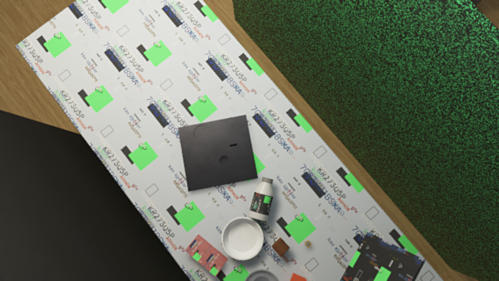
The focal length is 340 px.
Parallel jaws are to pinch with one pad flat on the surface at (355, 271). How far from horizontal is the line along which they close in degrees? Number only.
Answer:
12
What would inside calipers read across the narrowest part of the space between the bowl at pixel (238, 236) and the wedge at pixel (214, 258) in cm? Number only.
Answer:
2.3
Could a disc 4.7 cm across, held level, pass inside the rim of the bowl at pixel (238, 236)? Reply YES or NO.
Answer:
YES
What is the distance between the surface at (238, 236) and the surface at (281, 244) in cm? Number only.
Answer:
11.5
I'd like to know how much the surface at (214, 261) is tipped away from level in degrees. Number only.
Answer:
27
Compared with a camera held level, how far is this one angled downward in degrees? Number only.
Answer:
82
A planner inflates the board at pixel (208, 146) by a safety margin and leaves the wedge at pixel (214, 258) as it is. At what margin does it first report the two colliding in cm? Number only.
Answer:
11.7
